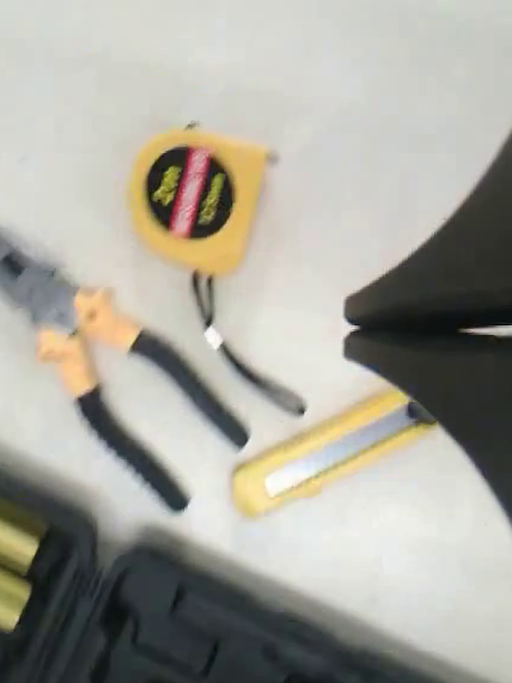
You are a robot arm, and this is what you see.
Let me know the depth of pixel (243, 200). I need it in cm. ~25.7 cm
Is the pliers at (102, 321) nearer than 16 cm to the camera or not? No
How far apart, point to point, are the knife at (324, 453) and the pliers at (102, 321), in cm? ~11.5 cm
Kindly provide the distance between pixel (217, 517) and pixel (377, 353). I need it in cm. ~19.2 cm
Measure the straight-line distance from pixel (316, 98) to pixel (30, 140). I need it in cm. ~13.5 cm
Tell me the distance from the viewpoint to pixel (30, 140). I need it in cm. ~27.6 cm
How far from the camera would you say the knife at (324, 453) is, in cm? ~26.7 cm
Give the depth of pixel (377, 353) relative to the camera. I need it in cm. ~9.9 cm
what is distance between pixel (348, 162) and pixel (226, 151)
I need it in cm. ~5.9 cm
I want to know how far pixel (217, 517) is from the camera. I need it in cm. ~27.0 cm
